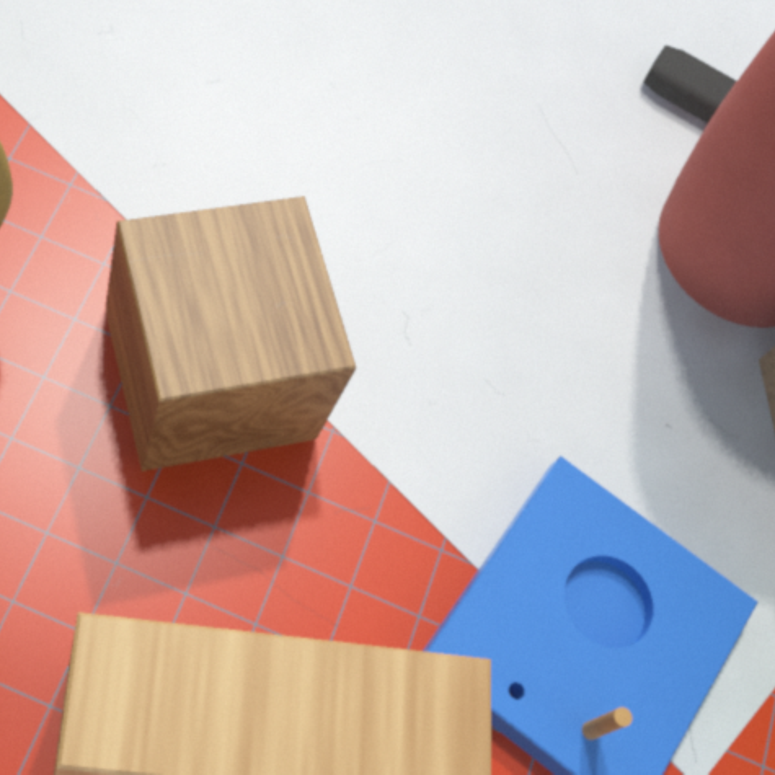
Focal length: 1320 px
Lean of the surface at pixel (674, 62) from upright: 85°
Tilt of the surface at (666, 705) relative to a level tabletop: 0°
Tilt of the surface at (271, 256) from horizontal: 0°
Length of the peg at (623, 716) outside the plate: 0.8 in
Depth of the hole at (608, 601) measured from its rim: 0.2 in
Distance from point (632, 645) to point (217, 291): 5.6 in
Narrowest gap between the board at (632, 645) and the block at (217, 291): 2.2 in
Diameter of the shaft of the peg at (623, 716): 0.2 in
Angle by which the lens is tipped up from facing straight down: 28°
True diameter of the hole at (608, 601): 1.0 in
